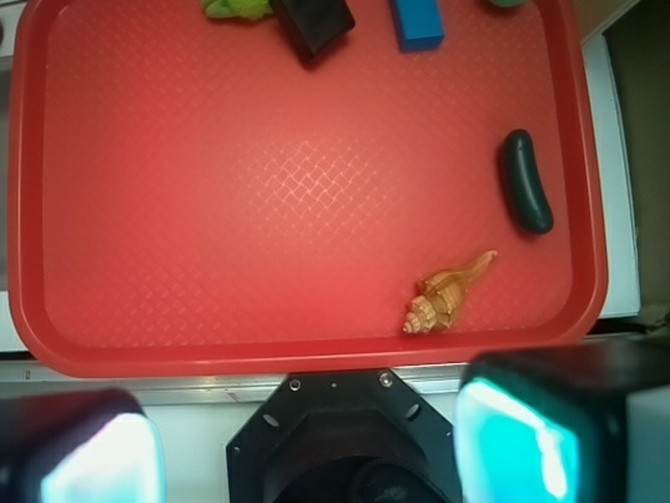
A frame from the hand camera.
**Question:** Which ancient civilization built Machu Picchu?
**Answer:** The Inca

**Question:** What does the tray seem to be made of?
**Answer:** It seems to be made of plastic.

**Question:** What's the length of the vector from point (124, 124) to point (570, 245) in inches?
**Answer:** 13.0 inches

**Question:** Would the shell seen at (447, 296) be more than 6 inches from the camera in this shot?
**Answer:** Yep

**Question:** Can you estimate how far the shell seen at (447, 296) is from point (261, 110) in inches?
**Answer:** 7.1 inches

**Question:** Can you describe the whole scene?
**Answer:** A red tray with a textured surface holds several small items, including a seashell, a dark green curved object, a blue block and a black block, with a bright green item partly cut off at the top. Black gripper parts with glowing, pale teal-lit areas show along the bottom edge. Much of the tray's middle is empty.

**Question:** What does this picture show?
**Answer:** It shows a red tray seen from above with a few small objects on it, including a spiral seashell and a dark, elongated, curved item.

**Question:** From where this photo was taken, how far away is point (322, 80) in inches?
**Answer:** 11.7 inches

